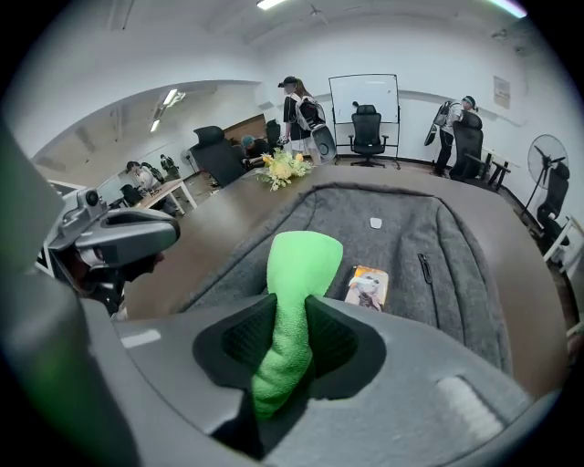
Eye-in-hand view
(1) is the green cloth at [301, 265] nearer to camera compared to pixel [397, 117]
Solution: Yes
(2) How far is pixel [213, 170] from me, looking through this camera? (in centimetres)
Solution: 100.4 cm
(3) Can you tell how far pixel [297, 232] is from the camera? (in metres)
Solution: 0.132 m
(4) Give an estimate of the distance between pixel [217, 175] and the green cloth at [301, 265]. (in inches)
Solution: 48.1 in
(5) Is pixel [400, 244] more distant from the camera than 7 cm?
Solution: Yes
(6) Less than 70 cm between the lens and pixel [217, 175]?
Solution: No
